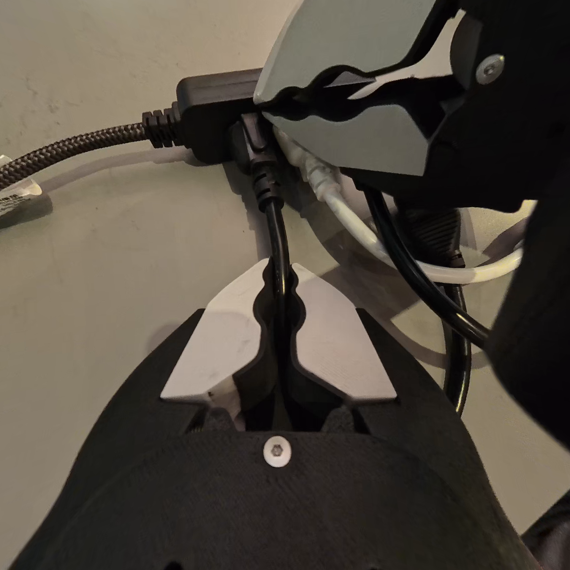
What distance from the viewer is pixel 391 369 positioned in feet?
0.233

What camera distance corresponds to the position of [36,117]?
0.160 meters

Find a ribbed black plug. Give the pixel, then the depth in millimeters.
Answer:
(432, 228), 135 millimeters

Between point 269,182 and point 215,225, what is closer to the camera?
point 269,182

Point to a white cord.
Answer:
(354, 234)

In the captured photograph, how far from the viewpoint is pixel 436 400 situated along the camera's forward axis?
0.207 ft

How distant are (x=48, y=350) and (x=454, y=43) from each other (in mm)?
222

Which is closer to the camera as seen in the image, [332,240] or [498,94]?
[498,94]

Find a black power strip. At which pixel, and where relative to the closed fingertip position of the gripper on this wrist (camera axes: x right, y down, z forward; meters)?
(213,98), offset (-0.037, -0.089, -0.018)

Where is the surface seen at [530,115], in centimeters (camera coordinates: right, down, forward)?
(6.6, -4.6, 6.4)

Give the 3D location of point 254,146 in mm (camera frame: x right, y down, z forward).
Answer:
(-16, -74, 128)

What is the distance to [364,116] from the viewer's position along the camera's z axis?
0.307ft

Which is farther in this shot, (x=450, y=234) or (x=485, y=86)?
(x=450, y=234)

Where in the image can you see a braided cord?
[77, 145]

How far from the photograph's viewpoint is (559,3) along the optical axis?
5.1cm

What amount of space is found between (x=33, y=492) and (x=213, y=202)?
6.83 inches

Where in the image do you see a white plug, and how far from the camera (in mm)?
(311, 166), 132 mm

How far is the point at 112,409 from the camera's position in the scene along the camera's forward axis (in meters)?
0.062

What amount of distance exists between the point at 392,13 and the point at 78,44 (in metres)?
0.235

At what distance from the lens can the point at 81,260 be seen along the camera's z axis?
0.141 meters

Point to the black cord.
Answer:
(276, 222)

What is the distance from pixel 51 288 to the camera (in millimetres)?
136

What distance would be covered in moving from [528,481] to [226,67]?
1.078 ft
